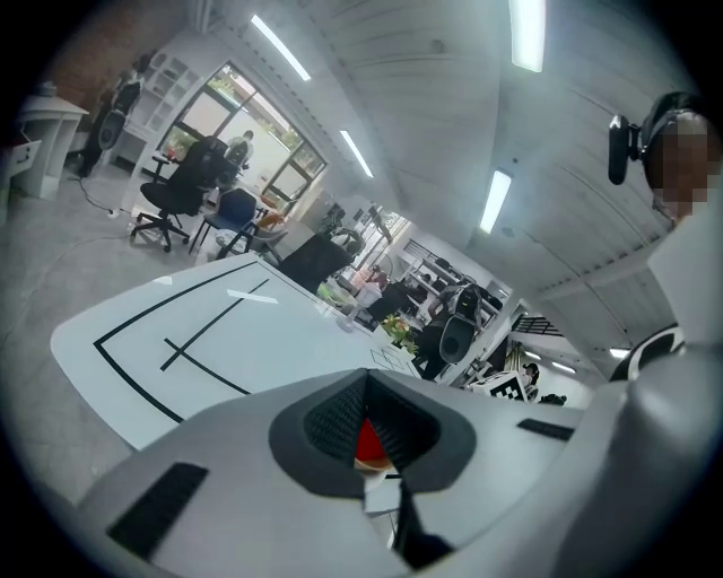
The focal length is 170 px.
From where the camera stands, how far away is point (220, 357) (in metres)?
0.19

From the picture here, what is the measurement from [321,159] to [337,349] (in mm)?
5140

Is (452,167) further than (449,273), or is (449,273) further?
(449,273)

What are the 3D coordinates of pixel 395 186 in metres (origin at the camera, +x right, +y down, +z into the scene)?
(0.734, -2.299, 3.522)

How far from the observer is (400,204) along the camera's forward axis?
4150 mm

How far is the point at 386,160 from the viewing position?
289.7 cm

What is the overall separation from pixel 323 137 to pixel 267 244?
3.90 metres

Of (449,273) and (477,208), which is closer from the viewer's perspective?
(477,208)

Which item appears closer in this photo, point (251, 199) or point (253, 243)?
point (253, 243)

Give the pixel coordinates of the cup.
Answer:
(371, 443)

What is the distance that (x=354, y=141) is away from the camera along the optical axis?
7.937 feet

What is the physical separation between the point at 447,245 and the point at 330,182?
353.5 centimetres

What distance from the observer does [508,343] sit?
222.77 inches

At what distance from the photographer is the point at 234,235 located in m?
1.31

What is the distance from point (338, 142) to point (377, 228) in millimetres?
2358

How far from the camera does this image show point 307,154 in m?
3.58

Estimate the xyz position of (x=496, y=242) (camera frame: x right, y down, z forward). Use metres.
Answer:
(2.449, -0.845, 2.638)

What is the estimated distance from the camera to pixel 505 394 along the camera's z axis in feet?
0.55
